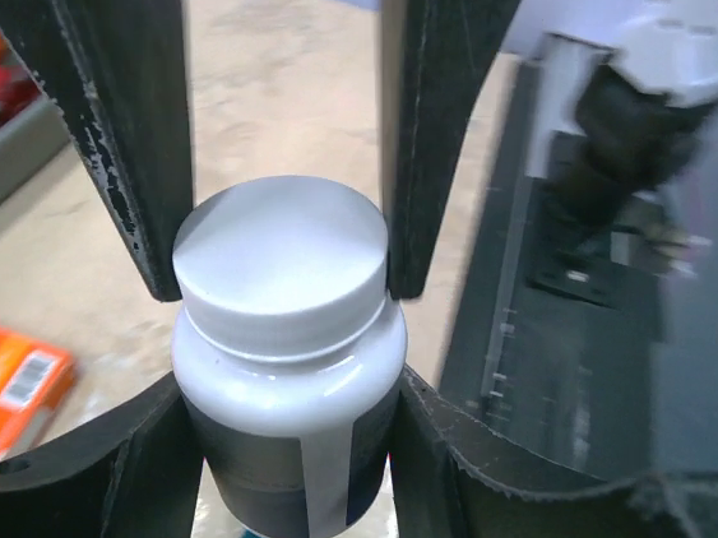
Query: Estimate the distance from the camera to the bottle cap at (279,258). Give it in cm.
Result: 8.8 cm.
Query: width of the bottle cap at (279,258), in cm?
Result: 3.7 cm.
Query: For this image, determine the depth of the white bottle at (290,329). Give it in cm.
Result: 8.2 cm.
